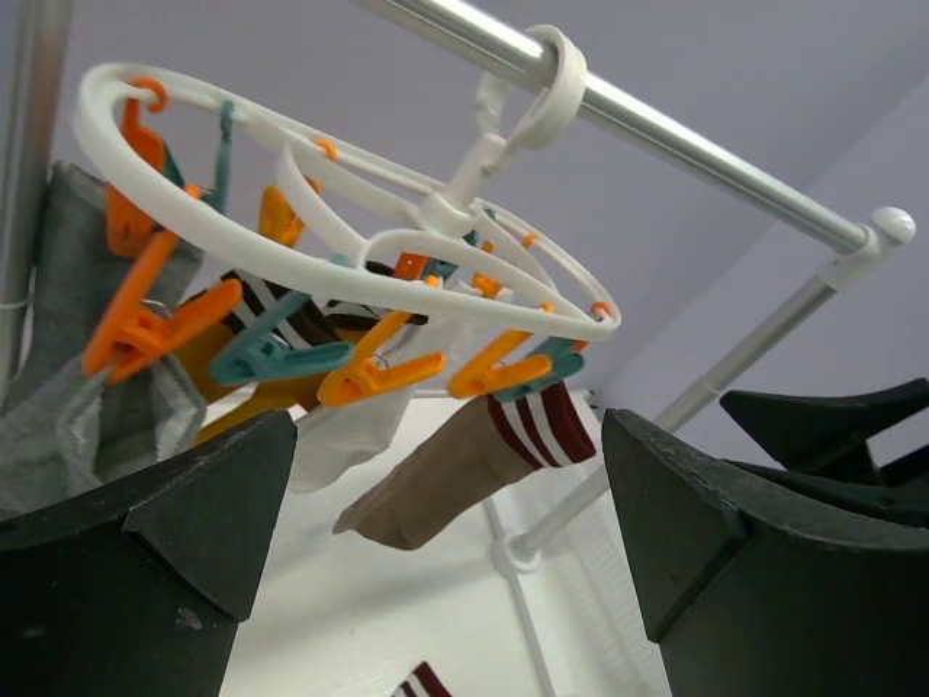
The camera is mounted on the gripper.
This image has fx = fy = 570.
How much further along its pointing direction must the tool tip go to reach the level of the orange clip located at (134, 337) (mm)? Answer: 56 mm ahead.
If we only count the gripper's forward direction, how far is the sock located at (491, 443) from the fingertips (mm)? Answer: Looks like 128 mm.
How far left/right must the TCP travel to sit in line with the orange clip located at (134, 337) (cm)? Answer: Just about 11.8 cm to the left.
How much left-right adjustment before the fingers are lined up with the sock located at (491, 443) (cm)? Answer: 2.3 cm to the right, more or less.
